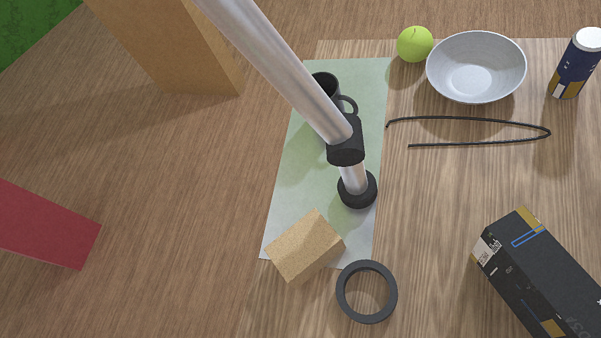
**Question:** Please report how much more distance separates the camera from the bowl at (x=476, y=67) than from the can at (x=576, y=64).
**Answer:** 6 inches

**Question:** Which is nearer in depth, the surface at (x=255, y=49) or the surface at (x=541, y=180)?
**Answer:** the surface at (x=255, y=49)

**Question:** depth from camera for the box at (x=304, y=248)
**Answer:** 25 inches

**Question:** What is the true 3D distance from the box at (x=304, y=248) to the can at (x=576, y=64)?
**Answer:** 22 inches

